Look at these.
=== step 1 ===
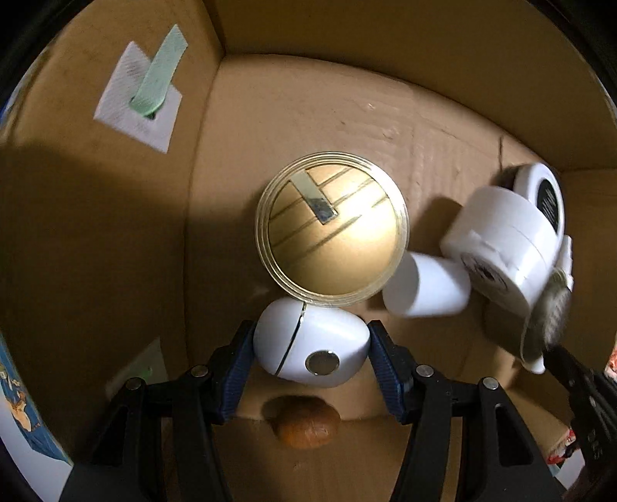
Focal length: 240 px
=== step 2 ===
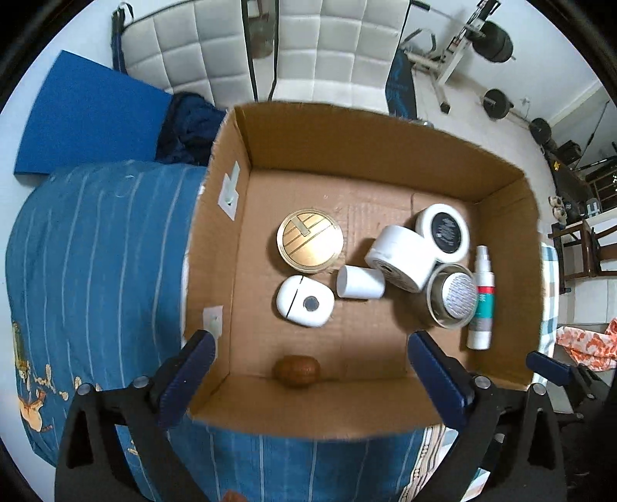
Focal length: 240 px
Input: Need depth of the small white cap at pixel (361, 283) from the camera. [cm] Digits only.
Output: 22.9
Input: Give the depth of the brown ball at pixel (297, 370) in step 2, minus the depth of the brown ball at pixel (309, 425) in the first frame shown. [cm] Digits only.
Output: 10.0
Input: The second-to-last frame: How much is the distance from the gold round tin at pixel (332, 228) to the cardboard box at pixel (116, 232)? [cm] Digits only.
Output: 7.9
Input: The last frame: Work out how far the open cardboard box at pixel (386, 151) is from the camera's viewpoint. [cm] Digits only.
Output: 21.7
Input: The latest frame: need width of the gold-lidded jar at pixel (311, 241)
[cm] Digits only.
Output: 6.5
